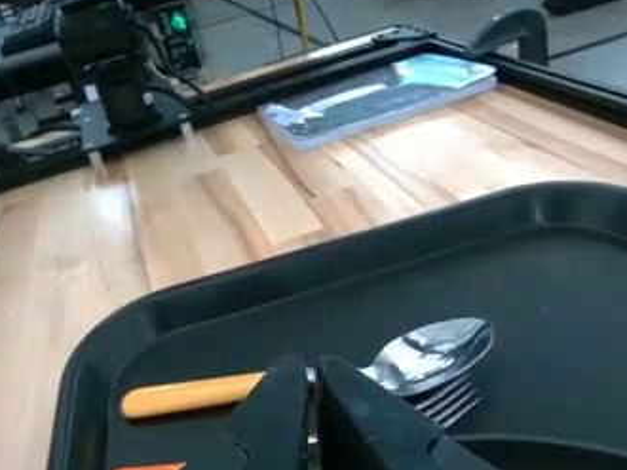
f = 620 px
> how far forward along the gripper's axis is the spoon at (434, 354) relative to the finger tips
15.2 cm forward.
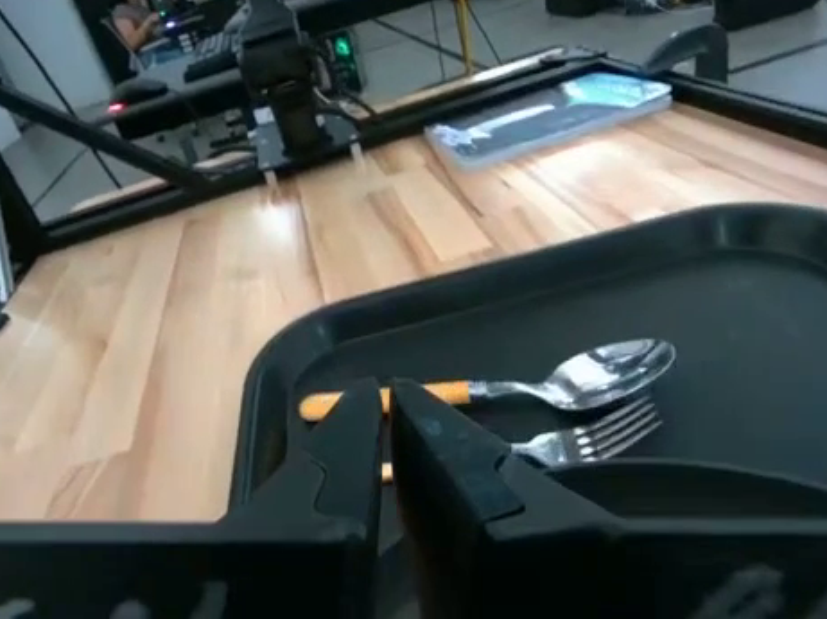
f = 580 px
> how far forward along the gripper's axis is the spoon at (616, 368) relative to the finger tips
13.9 cm forward.
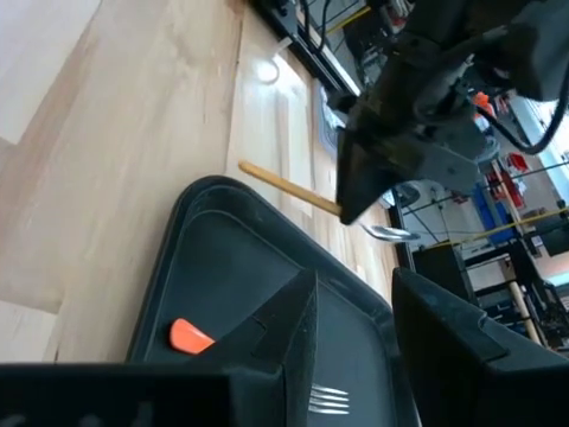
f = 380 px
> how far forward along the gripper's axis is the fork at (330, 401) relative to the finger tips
16.2 cm forward.
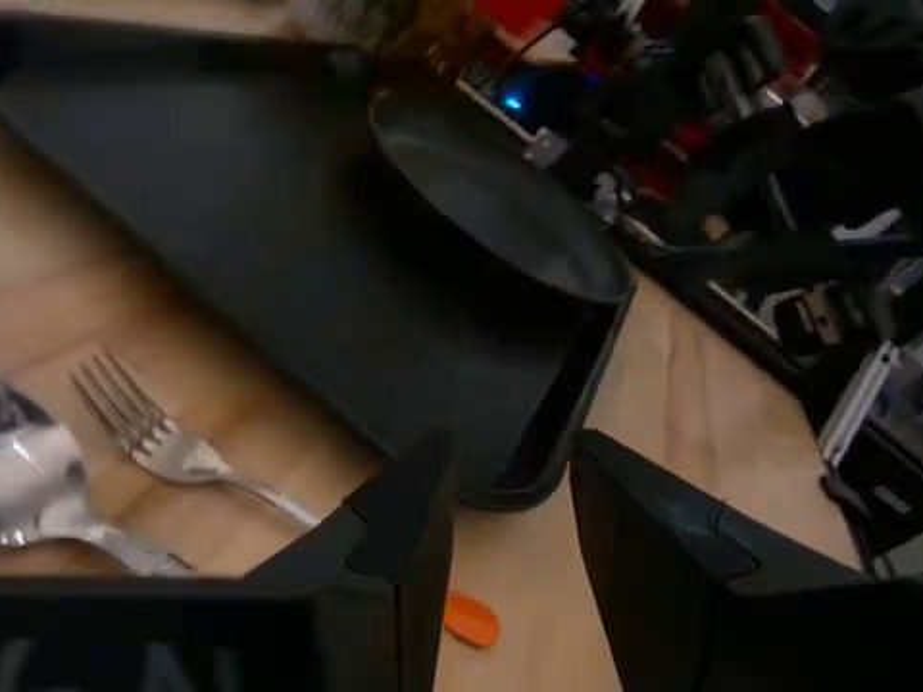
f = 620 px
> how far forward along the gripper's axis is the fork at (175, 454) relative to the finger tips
10.4 cm forward.
